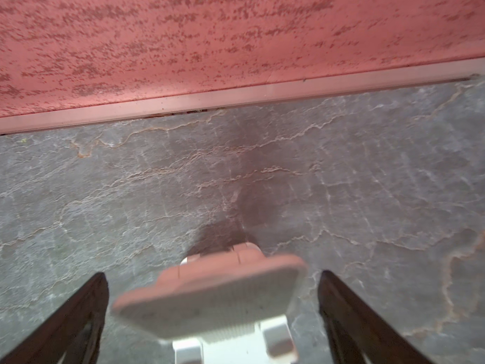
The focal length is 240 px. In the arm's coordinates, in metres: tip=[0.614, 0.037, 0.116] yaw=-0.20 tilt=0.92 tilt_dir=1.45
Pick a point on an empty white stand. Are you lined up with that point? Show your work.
Empty white stand: at (215, 298)
Where the gripper would land if lowered vertically: (210, 289)
Gap right in the image ≈ 0.003 m
Gap up in the image ≈ -0.001 m
Image right, in the arm's axes = (cos(yaw), sin(yaw)) = (cos(-0.20), sin(-0.20)) = (0.980, -0.199)
Image up, in the arm's axes = (-sin(yaw), cos(yaw)) = (0.199, 0.980)
Move = gap right · image right + gap up · image up = 0.003 · (0.980, -0.199) + (-0.001) · (0.199, 0.980) = (0.003, -0.002) m
Target = tip + move = (0.614, 0.037) + (0.003, -0.002) = (0.617, 0.035) m
Distance to move = √(0.003² + (-0.002)²) = 0.004 m
Lined up (within 0.02 m)? 0.004 < 0.02, so yes
